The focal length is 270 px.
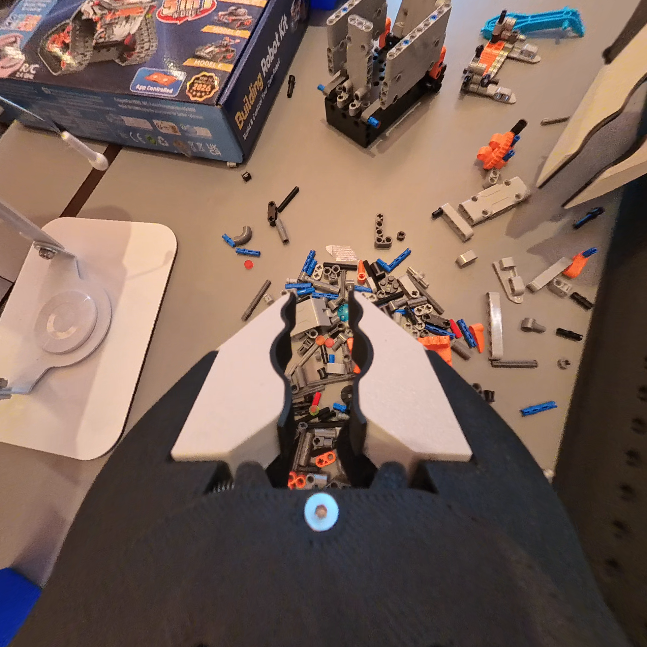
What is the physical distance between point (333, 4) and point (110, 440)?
527mm

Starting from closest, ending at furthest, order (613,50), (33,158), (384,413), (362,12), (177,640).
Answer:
(177,640) → (384,413) → (613,50) → (362,12) → (33,158)

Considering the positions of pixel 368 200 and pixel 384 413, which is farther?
pixel 368 200

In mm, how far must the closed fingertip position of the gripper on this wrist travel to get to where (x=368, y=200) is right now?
157

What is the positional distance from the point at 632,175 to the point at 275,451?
0.253 meters

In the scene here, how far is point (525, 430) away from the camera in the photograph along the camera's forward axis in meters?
0.199

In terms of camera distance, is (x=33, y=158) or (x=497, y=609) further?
(x=33, y=158)

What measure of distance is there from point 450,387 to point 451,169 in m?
0.259

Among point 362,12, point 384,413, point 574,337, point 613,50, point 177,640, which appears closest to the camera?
point 177,640

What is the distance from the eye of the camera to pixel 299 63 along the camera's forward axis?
12.45 inches

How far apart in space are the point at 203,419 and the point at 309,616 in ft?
0.151

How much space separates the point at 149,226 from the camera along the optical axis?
0.281 m

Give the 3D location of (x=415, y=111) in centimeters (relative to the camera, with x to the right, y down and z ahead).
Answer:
(9.5, -21.9, 28.1)

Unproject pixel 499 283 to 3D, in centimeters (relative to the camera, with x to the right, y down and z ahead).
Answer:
(14.8, -3.4, 22.8)

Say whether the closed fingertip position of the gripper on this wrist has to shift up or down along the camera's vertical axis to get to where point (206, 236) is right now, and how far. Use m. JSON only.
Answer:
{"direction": "up", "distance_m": 0.072}

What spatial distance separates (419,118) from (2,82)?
1.439ft

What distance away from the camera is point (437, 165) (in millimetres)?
262

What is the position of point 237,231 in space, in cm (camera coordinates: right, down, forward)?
(-8.6, -9.2, 27.1)

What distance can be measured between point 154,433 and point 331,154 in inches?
11.73

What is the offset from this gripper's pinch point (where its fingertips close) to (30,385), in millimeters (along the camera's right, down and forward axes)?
(-266, 72, 95)

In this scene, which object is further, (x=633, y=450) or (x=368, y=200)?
(x=368, y=200)

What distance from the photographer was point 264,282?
10.00 inches

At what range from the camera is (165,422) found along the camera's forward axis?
69 millimetres

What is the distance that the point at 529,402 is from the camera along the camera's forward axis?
0.203 m

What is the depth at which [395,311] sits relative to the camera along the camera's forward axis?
0.228m

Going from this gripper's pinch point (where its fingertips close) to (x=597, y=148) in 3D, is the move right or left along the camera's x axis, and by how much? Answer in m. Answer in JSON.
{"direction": "right", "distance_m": 0.249}

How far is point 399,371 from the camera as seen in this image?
0.085 m
